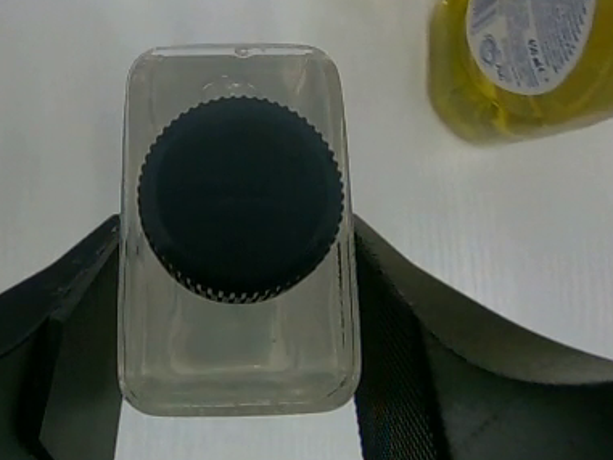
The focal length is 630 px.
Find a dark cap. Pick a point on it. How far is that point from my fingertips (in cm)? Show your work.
Where the fingertips would meet: pixel (234, 231), depth ≈ 14.9 cm
Dark cap: pixel (240, 201), depth ≈ 10.3 cm
Forward = object depth − fingertip depth = 10.3 − 14.9 = -4.6 cm
Right of the fingertips ≈ 0.1 cm
Down from the fingertips ≈ -1.1 cm
Straight-line distance = √(forward² + right² + down²) = √((-4.6)² + 0.1² + (-1.1)²) = 4.7 cm
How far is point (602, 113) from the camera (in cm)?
21.1
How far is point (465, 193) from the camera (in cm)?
29.3
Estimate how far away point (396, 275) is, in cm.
10.4
